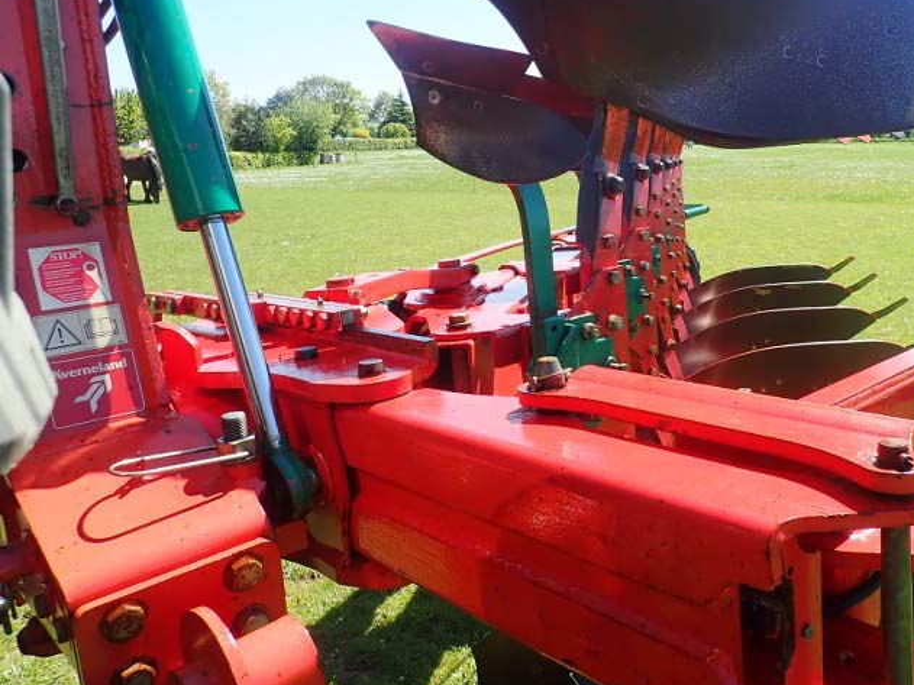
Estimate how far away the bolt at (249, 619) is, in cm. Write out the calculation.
Edge pixels: (233, 628), (267, 610)
True span: about 4.6 cm
Span in the image = sqrt((267 - 233)^2 + (628 - 610)^2) = 38 px
Focal length: about 840 px
Distance from the camera = focal length * true span / span in the image = 840 * 4.6 / 38 = 101.7 cm
